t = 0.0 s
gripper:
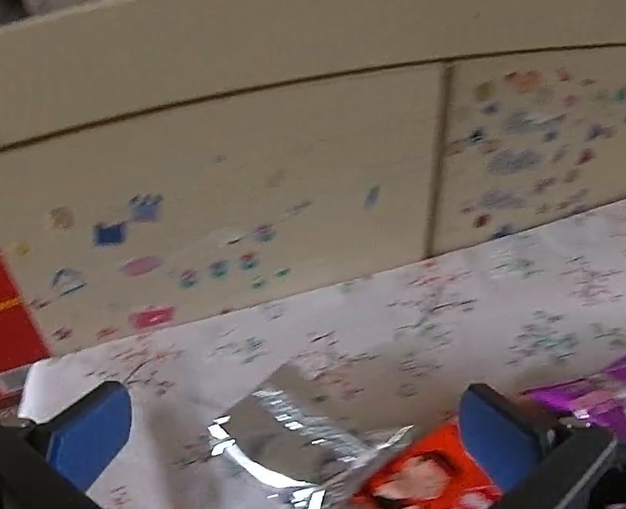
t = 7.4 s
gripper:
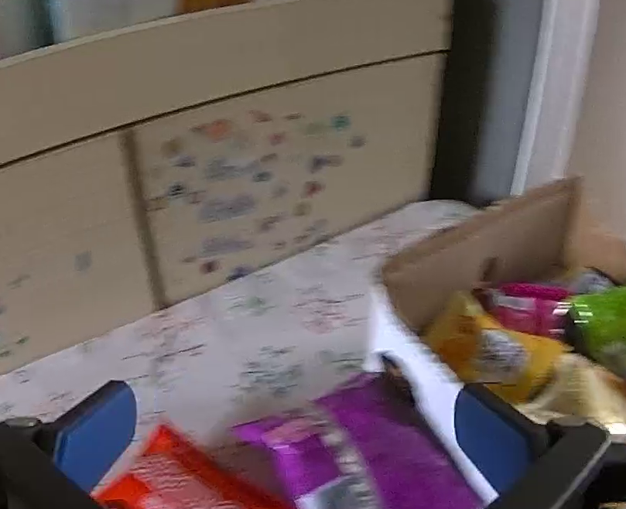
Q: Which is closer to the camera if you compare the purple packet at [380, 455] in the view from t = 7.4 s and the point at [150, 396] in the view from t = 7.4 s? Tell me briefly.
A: The purple packet at [380, 455] in the view from t = 7.4 s is closest.
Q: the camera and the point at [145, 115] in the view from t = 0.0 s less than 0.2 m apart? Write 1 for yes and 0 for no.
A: 0
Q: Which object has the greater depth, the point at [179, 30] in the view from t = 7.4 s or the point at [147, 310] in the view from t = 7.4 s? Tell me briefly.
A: The point at [147, 310] in the view from t = 7.4 s is further.
